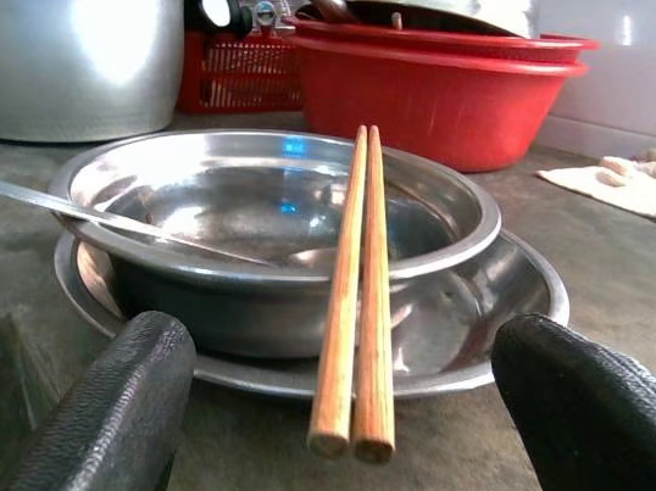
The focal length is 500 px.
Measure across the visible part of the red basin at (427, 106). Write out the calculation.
Actual span ~ 20.5 cm
Edge pixels: (304, 94), (543, 119)
Span in the image = sqrt((543 - 304)**2 + (119 - 94)**2) = 240 px
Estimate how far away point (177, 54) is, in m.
0.411
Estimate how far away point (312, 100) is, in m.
0.434
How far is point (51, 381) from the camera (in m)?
0.156
